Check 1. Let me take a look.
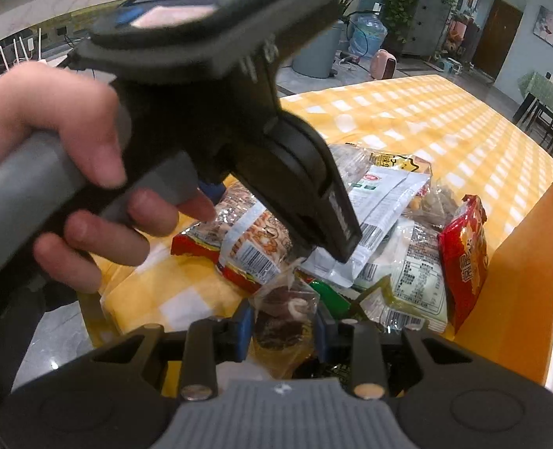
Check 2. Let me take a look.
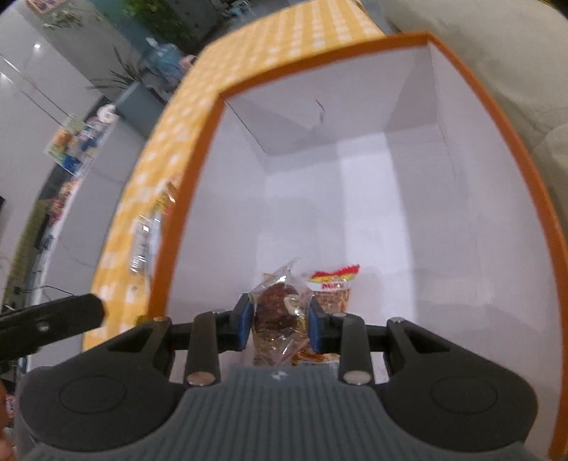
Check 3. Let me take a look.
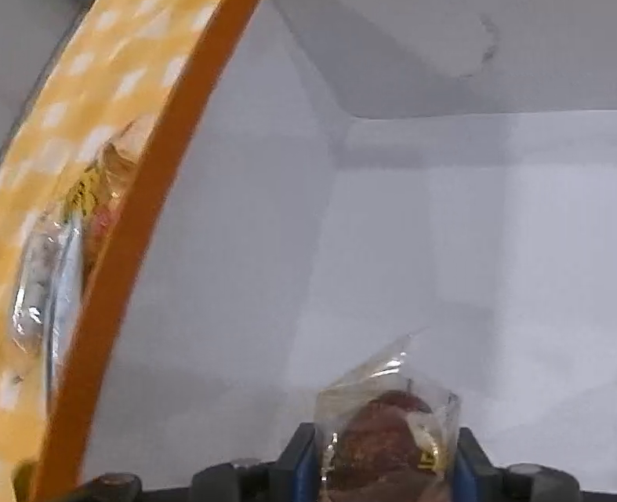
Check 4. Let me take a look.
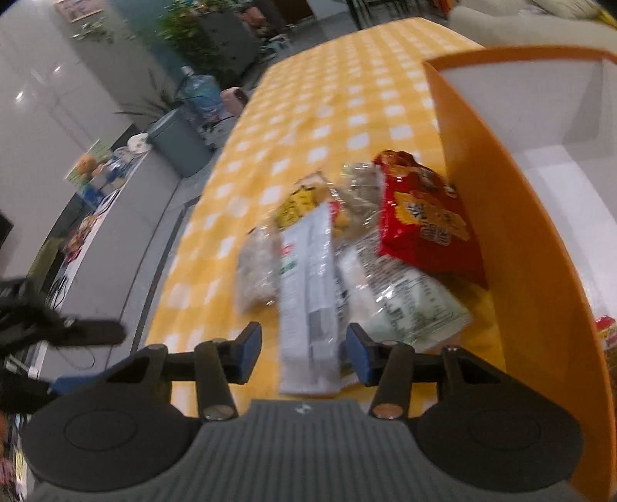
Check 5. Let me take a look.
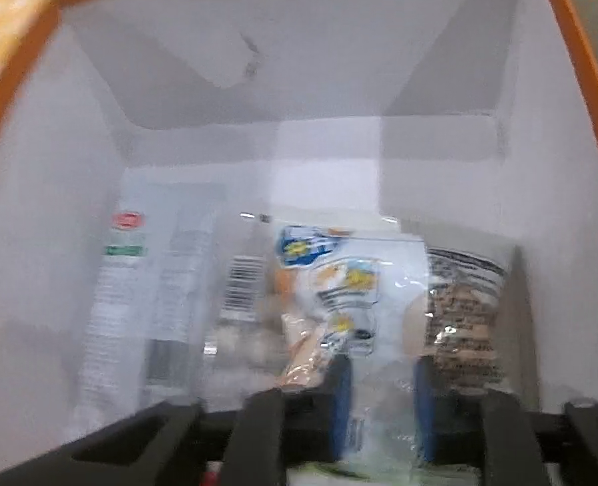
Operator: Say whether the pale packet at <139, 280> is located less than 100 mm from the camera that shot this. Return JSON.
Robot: {"value": false}
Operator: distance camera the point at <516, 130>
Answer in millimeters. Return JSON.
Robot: {"value_mm": 194}
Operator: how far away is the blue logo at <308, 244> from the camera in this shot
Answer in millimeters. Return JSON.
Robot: {"value_mm": 184}
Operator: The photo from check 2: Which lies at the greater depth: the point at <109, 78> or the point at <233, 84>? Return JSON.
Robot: {"value": "point at <109, 78>"}
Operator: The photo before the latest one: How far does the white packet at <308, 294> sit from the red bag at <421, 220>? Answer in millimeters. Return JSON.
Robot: {"value_mm": 82}
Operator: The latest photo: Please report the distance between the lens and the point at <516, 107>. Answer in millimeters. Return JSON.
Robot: {"value_mm": 194}
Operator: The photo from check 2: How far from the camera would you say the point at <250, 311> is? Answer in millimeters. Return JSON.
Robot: {"value_mm": 121}
